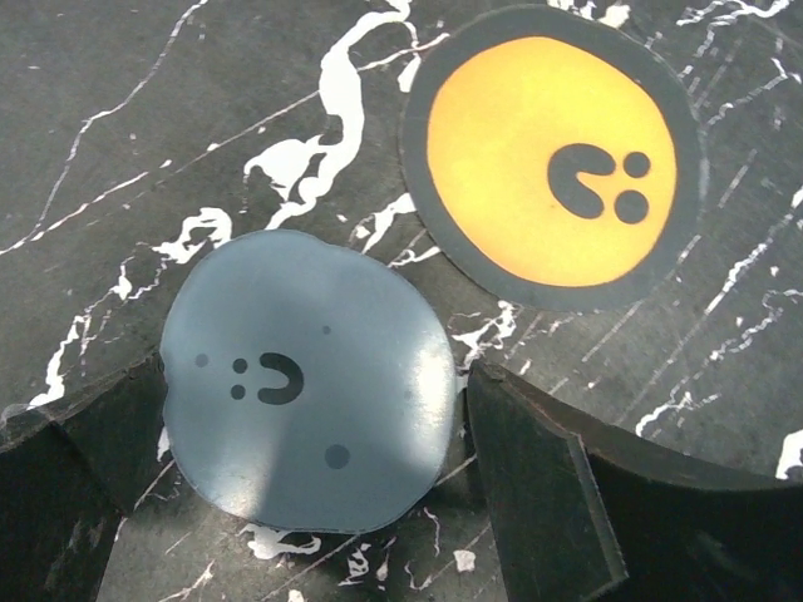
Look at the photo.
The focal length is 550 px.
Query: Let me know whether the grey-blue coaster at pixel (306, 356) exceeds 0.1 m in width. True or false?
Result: false
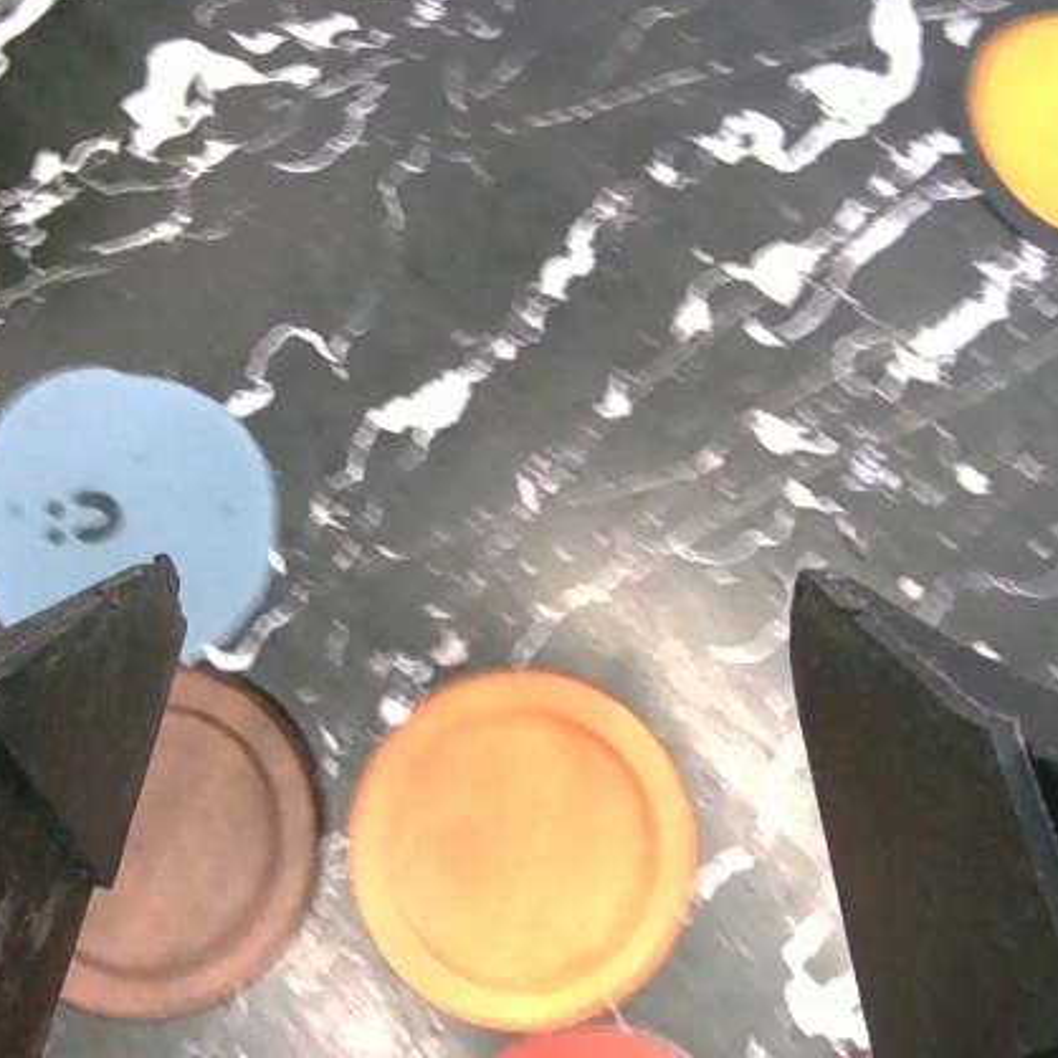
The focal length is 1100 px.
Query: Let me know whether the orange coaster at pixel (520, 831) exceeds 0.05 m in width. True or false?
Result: true
